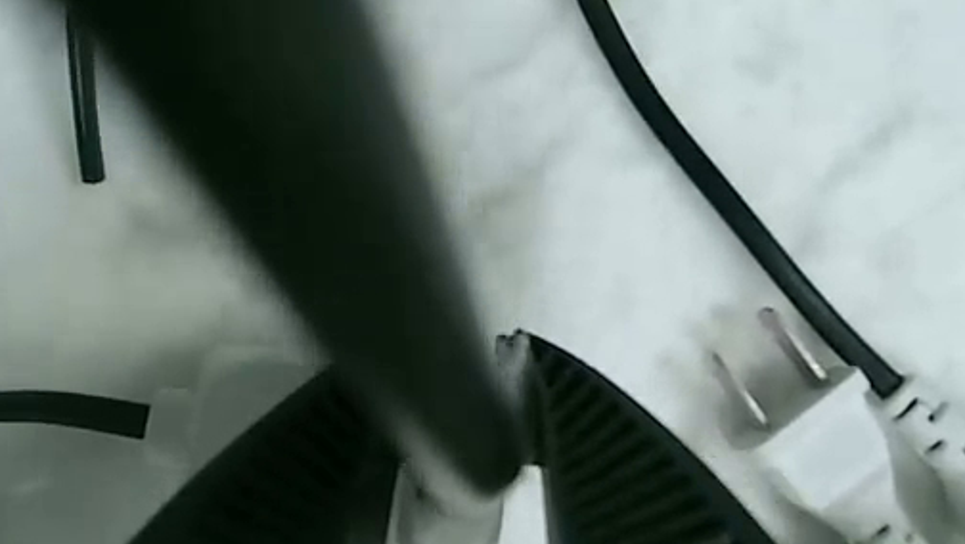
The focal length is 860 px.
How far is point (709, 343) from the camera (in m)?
0.150
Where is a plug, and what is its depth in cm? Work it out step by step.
Position in the image: (824, 449)
Edge pixels: (761, 467), (876, 420)
Size in the image = √((876 - 761)² + (467 - 420)²) = 124 px
True size ≈ 2.0 cm
Depth = focal length × true size / size in the image = 860 × 2.0 / 124 = 13.9 cm
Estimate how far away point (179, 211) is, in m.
0.146
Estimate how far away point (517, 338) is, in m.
0.143
